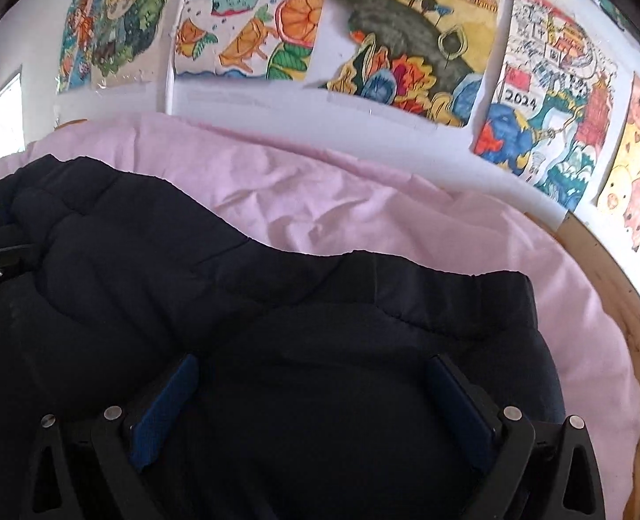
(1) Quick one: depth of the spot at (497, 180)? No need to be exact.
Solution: 365 millimeters
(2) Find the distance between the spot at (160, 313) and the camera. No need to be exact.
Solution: 106 millimeters
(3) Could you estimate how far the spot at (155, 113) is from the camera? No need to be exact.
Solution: 338 millimeters
